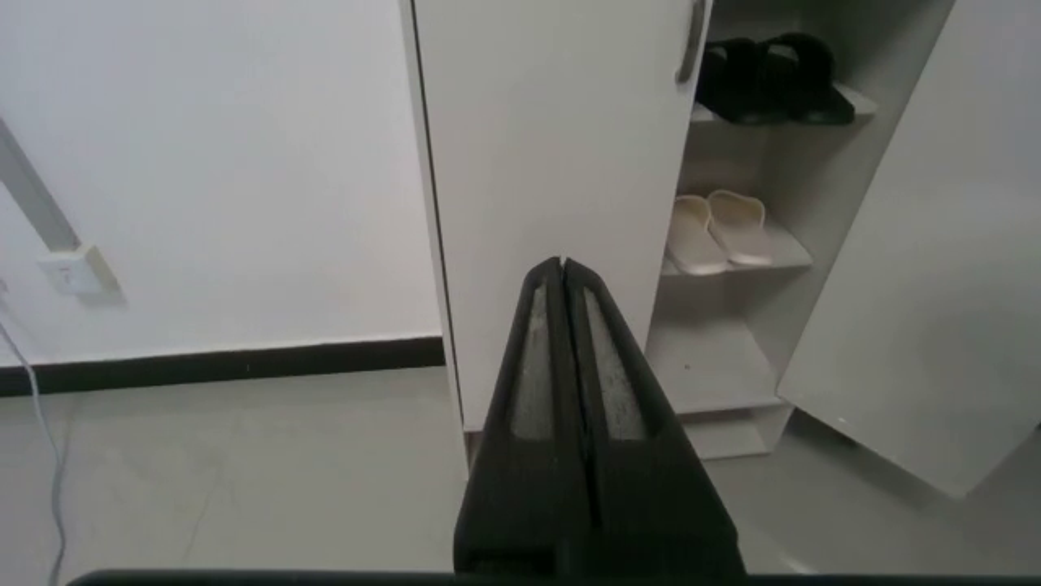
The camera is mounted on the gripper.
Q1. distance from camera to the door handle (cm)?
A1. about 43.9 cm

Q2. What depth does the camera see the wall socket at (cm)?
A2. about 76.9 cm

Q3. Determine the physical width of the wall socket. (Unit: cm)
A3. about 7.8 cm

